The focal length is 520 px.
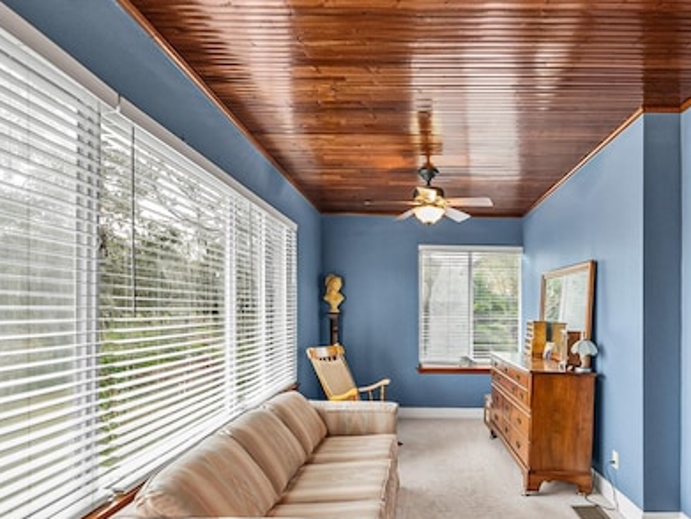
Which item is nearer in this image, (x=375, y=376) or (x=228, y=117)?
(x=228, y=117)

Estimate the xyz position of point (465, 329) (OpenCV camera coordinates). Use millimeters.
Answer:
(1557, 903, 6443)

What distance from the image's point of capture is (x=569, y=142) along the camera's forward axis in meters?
3.76

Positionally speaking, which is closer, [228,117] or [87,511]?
[87,511]

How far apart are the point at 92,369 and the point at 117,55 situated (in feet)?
4.04

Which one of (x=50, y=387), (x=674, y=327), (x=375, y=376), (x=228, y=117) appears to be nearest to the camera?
(x=50, y=387)

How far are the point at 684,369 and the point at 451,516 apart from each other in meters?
1.76

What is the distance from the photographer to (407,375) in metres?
6.41

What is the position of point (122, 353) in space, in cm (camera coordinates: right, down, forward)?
(-87, 39, 219)

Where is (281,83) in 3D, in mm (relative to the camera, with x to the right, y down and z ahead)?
(-327, -959, 3070)

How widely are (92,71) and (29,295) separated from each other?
87cm

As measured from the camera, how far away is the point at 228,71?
2.95 m

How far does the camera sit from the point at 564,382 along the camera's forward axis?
11.7 feet

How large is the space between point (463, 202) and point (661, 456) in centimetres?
226

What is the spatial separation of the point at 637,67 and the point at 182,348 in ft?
9.02

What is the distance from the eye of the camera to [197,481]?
6.63 feet

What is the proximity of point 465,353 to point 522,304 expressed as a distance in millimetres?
958

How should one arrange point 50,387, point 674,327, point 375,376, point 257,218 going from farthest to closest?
point 375,376
point 257,218
point 674,327
point 50,387

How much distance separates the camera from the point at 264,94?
3233 millimetres

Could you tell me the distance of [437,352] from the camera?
645 centimetres

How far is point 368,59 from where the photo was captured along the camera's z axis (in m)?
2.71

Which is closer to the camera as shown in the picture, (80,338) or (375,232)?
(80,338)

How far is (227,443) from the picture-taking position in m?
2.47
